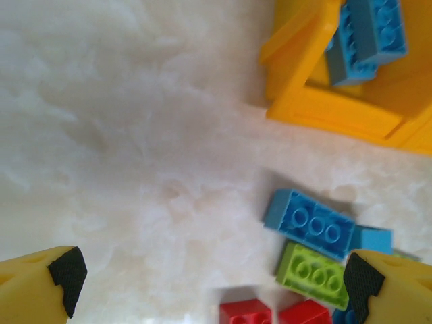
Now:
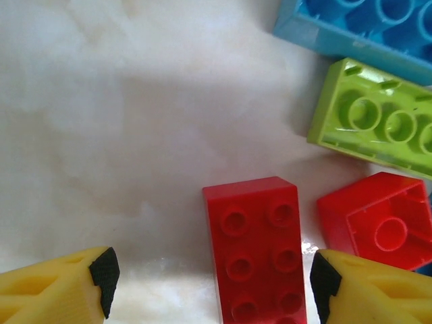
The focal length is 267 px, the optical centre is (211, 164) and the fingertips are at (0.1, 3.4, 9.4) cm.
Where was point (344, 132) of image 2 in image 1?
[294, 279]
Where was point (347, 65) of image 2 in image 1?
[297, 245]
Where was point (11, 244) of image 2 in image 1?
out of view
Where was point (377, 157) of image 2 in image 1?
[309, 293]
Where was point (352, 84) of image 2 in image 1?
[298, 254]
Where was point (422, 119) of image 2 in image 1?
[329, 272]
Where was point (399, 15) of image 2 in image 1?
[318, 231]
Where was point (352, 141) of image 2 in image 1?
[297, 283]
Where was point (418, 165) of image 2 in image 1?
[327, 296]
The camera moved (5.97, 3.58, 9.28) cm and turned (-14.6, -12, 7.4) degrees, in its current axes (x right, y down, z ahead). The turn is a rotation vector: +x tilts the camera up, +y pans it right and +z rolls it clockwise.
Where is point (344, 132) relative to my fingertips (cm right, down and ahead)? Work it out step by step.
Same point in image 1: (294, 279)
Lens distortion: small
Without the rotation = (294, 279) rotated by (14.6, 12, -7.4) degrees = (363, 197)
Parallax in y = 197 - 132 = 65 px
Pixels from centre = 197 - 164 = 33 px
Depth = (focal length * move down - pixels from centre * move ahead) / parallax = (267 * 3.58 - 33 * 9.28) / 65 = (955.86 - 306.24) / 65 = 649.62 / 65 = 10.0 cm
Right of the camera = (x - centre x) * depth / focal length = (344 - 211) * 10.0 / 267 = 5.0 cm
Down from the camera = (y - centre y) * depth / focal length = (132 - 164) * 10.0 / 267 = -1.2 cm
From the fingertips = (right, down, depth) - fingertips = (5.0, -1.2, 10.0) - (0.1, 3.4, 9.4) = (4.9, -4.6, 0.6) cm
Would closing now pinch that exact spot? no
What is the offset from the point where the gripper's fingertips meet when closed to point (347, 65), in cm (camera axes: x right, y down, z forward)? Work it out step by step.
Same point in image 1: (297, 245)
Lens distortion: small
Without the rotation = (297, 245) rotated by (14.6, 12, -7.4) degrees = (365, 163)
Parallax in y = 163 - 65 = 98 px
Pixels from centre = 163 - 164 = -1 px
Depth = (focal length * move down - pixels from centre * move ahead) / parallax = (267 * 3.58 - (-1) * 9.28) / 98 = (955.86 - (-9.28)) / 98 = 965.14 / 98 = 9.8 cm
Right of the camera = (x - centre x) * depth / focal length = (347 - 211) * 9.8 / 267 = 5.0 cm
Down from the camera = (y - centre y) * depth / focal length = (65 - 164) * 9.8 / 267 = -3.6 cm
From the fingertips = (right, down, depth) - fingertips = (5.0, -3.6, 9.8) - (0.1, 3.4, 9.4) = (4.9, -7.0, 0.4) cm
Would closing now pinch that exact spot? no
